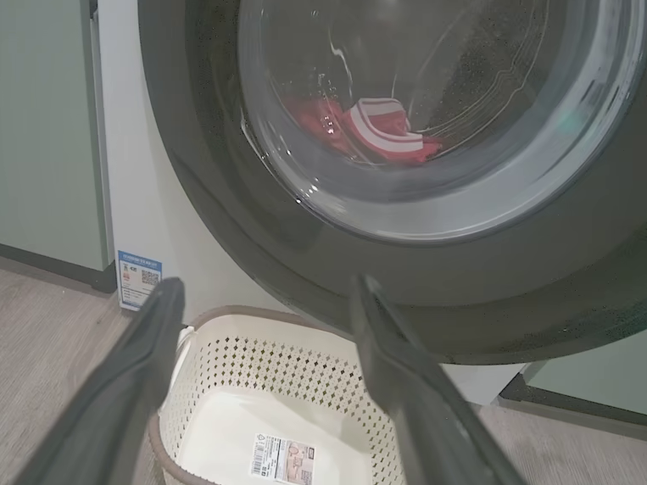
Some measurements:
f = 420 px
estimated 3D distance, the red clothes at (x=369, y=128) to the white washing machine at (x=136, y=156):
295 millimeters.
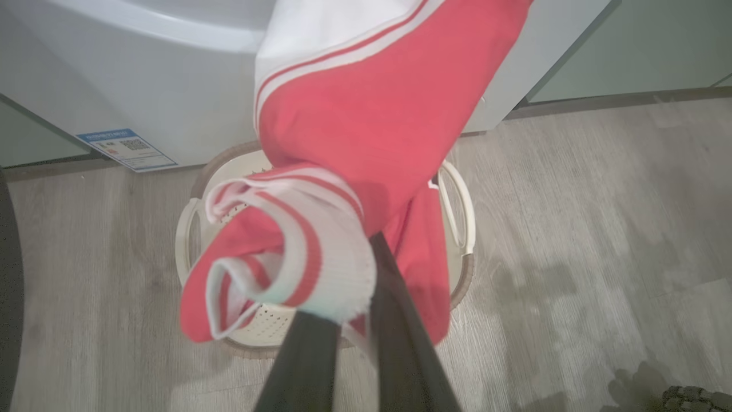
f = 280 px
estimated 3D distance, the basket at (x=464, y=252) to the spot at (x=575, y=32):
284 millimeters.
